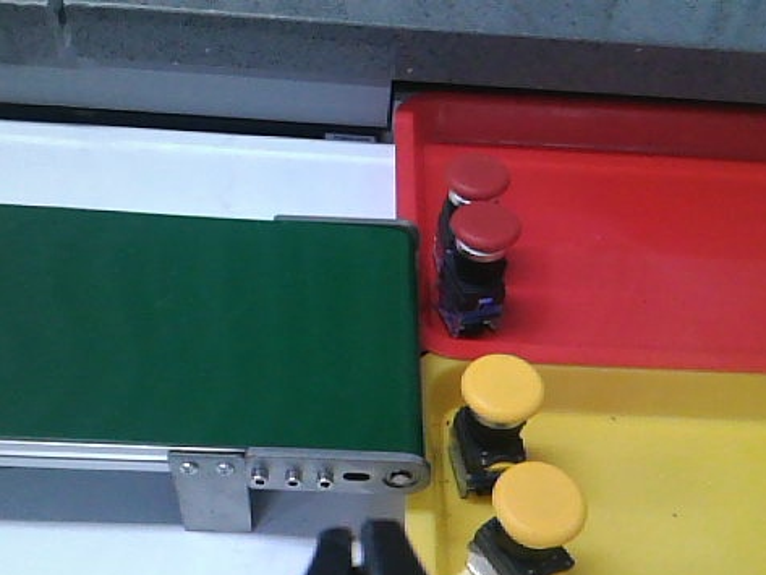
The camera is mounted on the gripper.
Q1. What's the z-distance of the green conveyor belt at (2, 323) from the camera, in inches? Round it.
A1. I'd say 15in.

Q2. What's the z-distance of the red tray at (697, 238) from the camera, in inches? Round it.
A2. I'd say 21in.

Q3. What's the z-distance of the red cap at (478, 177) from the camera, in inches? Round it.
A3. I'd say 18in.

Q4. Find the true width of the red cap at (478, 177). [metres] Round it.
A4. Best guess: 0.04m.

